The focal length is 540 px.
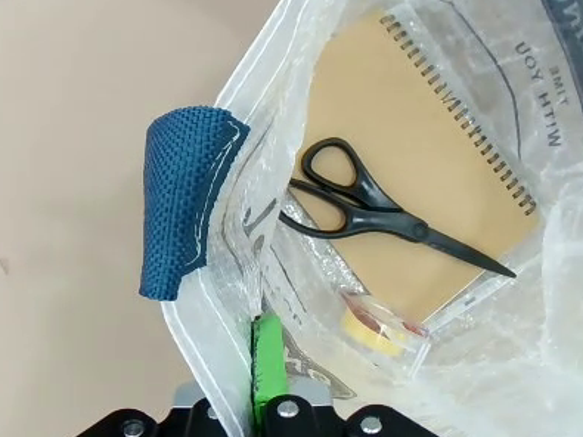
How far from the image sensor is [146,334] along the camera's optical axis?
377 mm

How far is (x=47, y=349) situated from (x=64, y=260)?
0.225 ft

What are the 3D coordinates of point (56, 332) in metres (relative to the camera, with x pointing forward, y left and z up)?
(0.365, 0.173, -0.085)

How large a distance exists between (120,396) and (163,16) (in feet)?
0.959

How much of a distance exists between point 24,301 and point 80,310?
1.75 inches

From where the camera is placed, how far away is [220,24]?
0.396 m

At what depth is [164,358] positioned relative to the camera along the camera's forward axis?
379 millimetres

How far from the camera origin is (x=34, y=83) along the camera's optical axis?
367 millimetres

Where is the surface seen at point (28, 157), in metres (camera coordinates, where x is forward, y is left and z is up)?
(0.365, 0.195, 0.047)

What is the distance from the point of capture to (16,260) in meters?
0.361

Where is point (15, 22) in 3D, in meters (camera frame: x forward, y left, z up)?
(0.364, 0.215, 0.157)

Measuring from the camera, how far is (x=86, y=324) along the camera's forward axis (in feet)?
1.211

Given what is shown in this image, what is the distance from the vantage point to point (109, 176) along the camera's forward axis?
1.236 feet

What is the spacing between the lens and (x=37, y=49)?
14.48 inches

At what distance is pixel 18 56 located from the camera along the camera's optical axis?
0.365 m

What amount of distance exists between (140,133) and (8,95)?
111 millimetres
